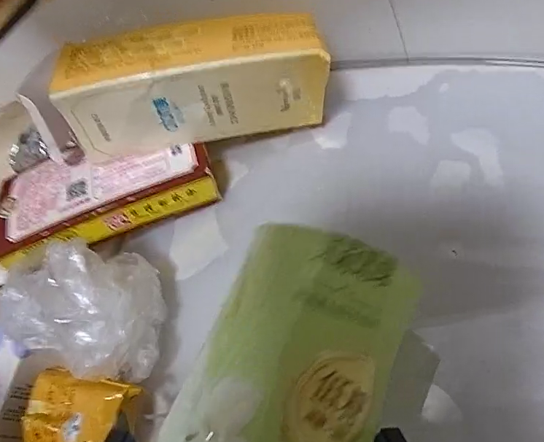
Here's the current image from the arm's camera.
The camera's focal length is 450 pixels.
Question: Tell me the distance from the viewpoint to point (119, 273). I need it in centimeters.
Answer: 17.3 cm

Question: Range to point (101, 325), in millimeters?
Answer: 157 mm

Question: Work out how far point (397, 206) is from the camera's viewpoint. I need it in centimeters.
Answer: 17.8 cm

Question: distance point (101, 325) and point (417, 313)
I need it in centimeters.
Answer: 11.8 cm

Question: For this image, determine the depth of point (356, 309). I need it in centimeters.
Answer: 10.6 cm

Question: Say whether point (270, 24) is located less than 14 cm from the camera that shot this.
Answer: no

